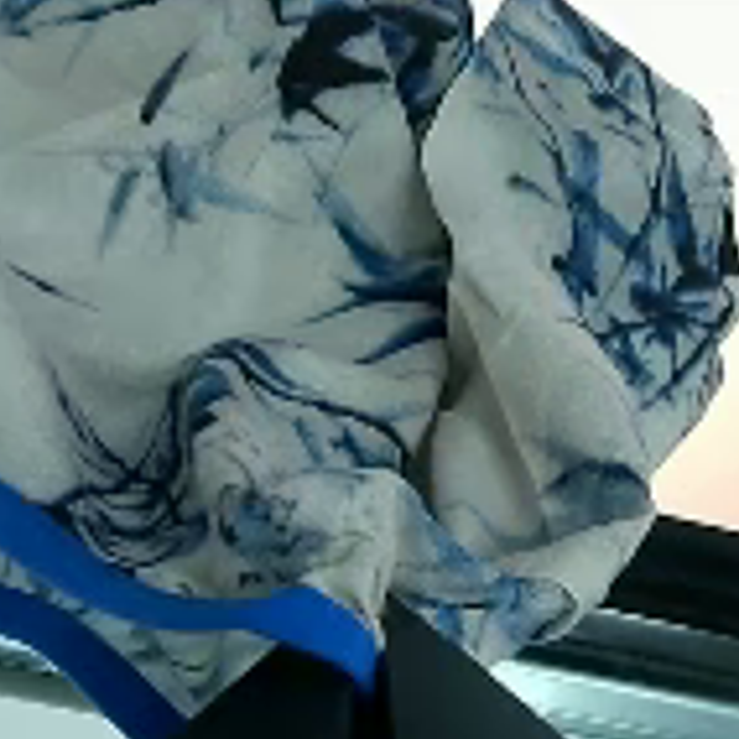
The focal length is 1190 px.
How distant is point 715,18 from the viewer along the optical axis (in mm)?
333

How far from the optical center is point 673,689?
39.2cm

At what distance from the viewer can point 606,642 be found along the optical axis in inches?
15.25

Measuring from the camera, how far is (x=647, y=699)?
15.34 inches

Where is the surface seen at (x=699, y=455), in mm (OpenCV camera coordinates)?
(101, 26, 365)

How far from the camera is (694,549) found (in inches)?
14.79

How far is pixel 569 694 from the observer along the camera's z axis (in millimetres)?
388

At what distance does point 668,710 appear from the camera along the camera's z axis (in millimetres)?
392

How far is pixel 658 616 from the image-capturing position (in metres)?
0.384

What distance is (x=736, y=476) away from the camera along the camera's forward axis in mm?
367

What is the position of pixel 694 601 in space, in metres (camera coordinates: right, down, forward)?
(0.105, 0.075, 0.381)

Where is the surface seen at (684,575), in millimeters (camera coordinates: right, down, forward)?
(101, 66, 379)
